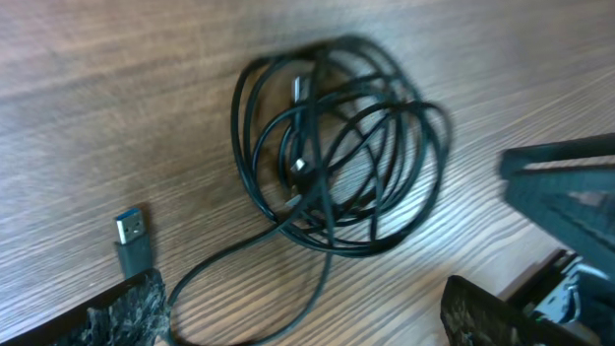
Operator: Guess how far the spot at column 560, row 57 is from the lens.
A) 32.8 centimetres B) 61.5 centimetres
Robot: A)
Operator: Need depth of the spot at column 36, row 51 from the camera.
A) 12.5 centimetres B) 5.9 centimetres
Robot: A)
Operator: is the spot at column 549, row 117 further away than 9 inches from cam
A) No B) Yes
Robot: B)
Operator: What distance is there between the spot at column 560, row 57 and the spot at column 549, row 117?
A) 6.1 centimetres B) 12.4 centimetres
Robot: A)
